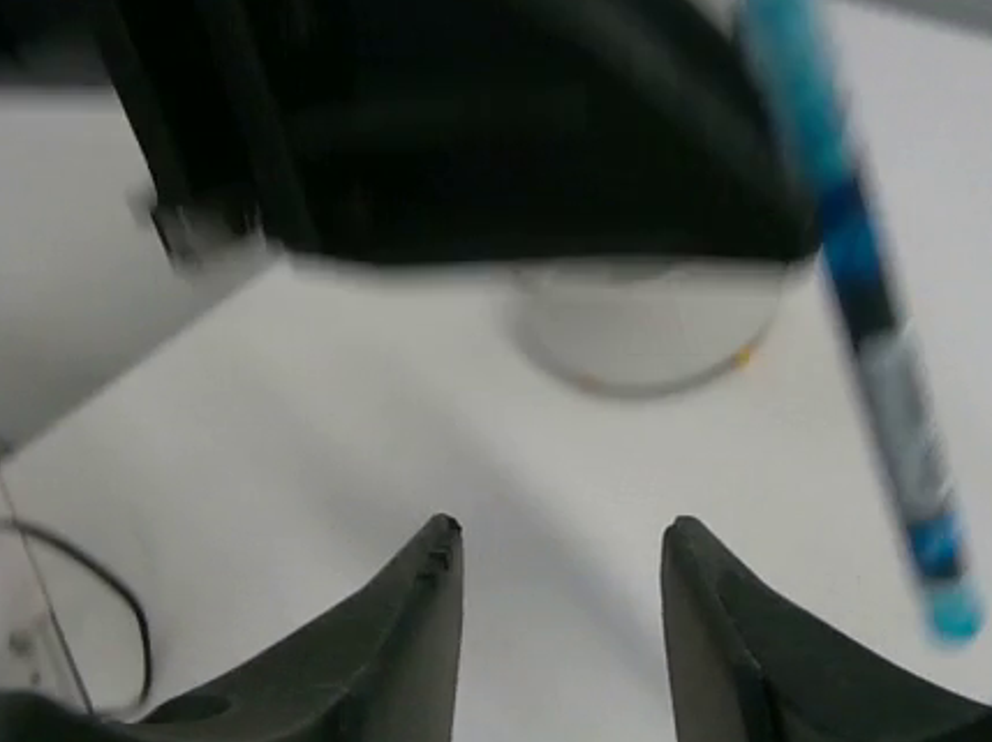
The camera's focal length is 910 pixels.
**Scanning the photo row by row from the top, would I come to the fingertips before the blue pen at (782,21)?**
No.

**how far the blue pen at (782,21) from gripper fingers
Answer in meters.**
It measures 0.083m.

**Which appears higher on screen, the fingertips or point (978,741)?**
The fingertips are higher in the picture.

